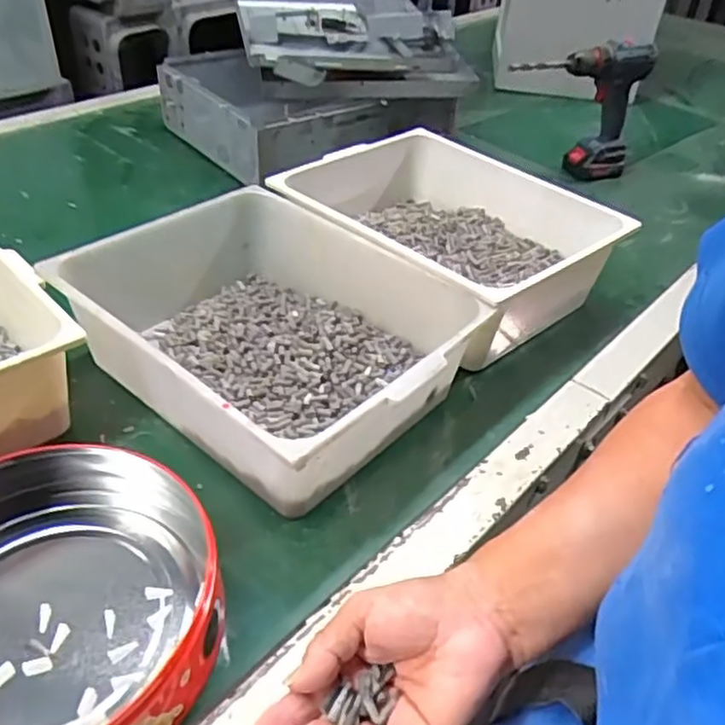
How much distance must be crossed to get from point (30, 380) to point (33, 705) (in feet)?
0.827

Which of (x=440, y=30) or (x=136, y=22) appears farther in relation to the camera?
(x=136, y=22)

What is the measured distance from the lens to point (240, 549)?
0.547m

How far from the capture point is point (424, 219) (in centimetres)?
92.1

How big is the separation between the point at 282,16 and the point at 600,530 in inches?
42.04

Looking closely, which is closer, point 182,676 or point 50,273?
point 182,676

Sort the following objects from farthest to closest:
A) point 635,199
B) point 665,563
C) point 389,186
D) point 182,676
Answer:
point 635,199 → point 389,186 → point 182,676 → point 665,563

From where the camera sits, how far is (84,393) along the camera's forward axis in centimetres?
67.8

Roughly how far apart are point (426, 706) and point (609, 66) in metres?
1.001

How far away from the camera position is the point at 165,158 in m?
1.090

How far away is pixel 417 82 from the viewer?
3.432 ft

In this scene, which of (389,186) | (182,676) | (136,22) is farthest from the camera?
(136,22)

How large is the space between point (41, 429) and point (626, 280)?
0.716 meters

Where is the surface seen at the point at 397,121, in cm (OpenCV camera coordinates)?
(5.9, -40.8, 113.3)

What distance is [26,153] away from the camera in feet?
3.584

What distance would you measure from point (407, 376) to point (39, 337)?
1.193ft

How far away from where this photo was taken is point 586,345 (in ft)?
2.571

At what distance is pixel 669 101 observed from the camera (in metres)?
1.541

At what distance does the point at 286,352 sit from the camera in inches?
27.70

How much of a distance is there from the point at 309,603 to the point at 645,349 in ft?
1.604

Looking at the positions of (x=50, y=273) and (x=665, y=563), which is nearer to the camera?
(x=665, y=563)

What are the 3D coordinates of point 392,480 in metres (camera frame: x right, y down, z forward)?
(0.028, 0.108, 0.612)

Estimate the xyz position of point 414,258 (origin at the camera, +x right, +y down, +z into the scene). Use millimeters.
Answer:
(54, -107, 686)
